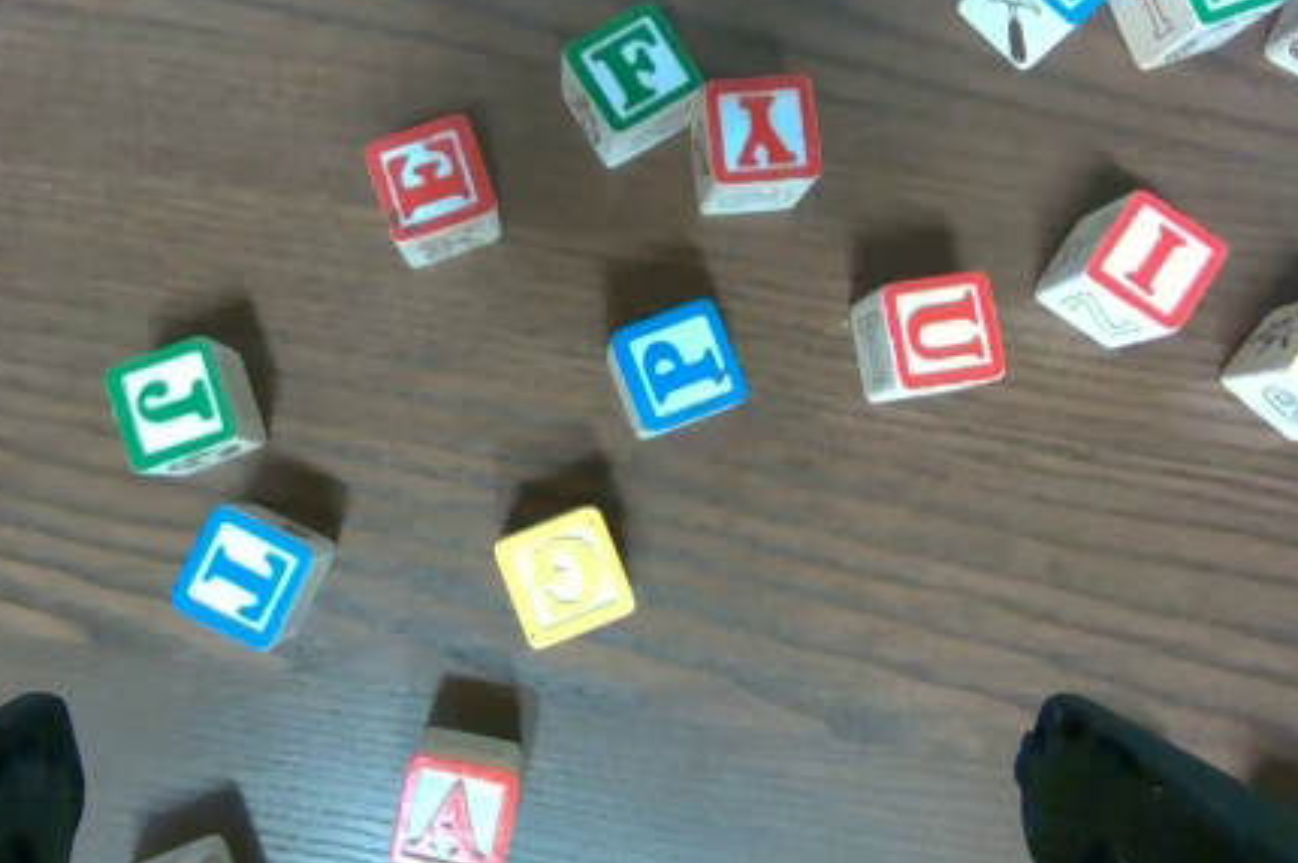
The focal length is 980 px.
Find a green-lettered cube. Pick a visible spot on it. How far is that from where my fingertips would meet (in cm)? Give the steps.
Where the fingertips would meet: pixel (530, 753), depth ≈ 9.5 cm
Green-lettered cube: pixel (182, 387), depth ≈ 26.6 cm
Forward = object depth - fingertip depth = 26.6 - 9.5 = 17.1 cm
Right of the fingertips ≈ -9.6 cm
Down from the fingertips ≈ -3.9 cm
Distance = √(forward² + right² + down²) = √(17.1² + (-9.6)² + (-3.9)²) = 20.0 cm
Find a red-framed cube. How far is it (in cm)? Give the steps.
Location: (424, 161)
Edges: (381, 209), (487, 174)
Size in pixels = √((487 - 381)² + (209 - 174)²) = 112 px
Physical size ≈ 3.1 cm
Depth = focal length × physical size / size in pixels = 980 × 3.1 / 112 = 27.1 cm
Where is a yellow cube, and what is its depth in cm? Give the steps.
Location: (572, 595)
Edges: (543, 522), (587, 631)
Size in pixels = √((587 - 543)² + (631 - 522)²) = 118 px
Physical size ≈ 3.1 cm
Depth = focal length × physical size / size in pixels = 980 × 3.1 / 118 = 25.7 cm
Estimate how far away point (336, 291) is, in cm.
29.9
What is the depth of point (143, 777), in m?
0.286
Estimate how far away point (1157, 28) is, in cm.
28.9
